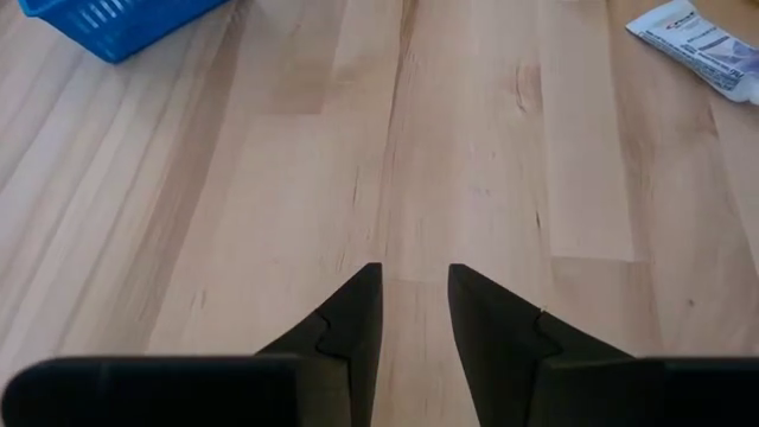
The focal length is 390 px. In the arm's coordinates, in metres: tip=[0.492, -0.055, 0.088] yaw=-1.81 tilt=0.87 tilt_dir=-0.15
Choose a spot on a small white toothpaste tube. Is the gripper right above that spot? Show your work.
Small white toothpaste tube: pixel (724, 59)
Going straight down, the gripper lands at: (423, 345)
Error right in the picture ≈ 0.177 m
Error up in the picture ≈ 0.146 m
Picture right, in the arm's axes = (cos(yaw), sin(yaw)) = (cos(-1.81), sin(-1.81)) = (-0.237, -0.972)
Picture up, in the arm's axes = (-sin(yaw), cos(yaw)) = (0.972, -0.237)
Move = error right × picture right + error up × picture up = 0.177 × (-0.237, -0.972) + 0.146 × (0.972, -0.237) = (0.100, -0.207) m
Target = tip + move = (0.492, -0.055) + (0.100, -0.207) = (0.592, -0.262) m
Length of the move = √(0.100² + (-0.207)²) = 0.230 m
Lined up (within 0.02 m)? 0.230 ≥ 0.02, so no
